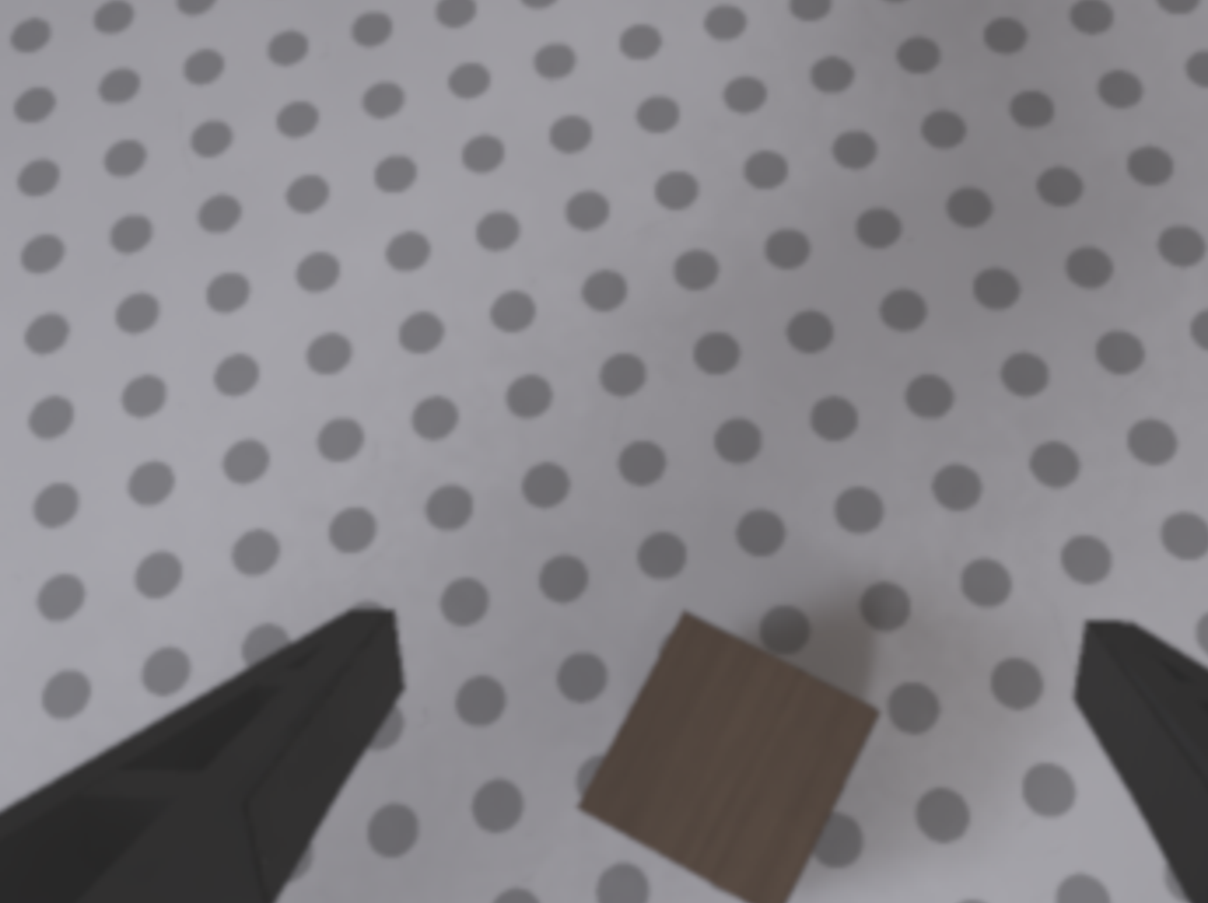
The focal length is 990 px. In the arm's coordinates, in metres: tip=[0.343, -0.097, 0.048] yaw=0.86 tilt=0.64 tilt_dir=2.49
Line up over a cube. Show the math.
Cube: at (730, 764)
Spot straight below the gripper: (757, 728)
Offset right in the image ≈ -0.006 m
Offset up in the image ≈ -0.007 m
Image right, in the arm's axes = (cos(yaw), sin(yaw)) = (cos(0.86), sin(0.86)) = (0.652, 0.758)
Image up, in the arm's axes = (-sin(yaw), cos(yaw)) = (-0.758, 0.652)
Move = offset right × image right + offset up × image up = -0.006 × (0.652, 0.758) + (-0.007) × (-0.758, 0.652) = (0.001, -0.009) m
Target = tip + move = (0.343, -0.097) + (0.001, -0.009) = (0.344, -0.106) m
Distance to move = √(0.001² + (-0.009)²) = 0.009 m
Already lined up (within 0.02 m)? 0.009 < 0.02, so yes
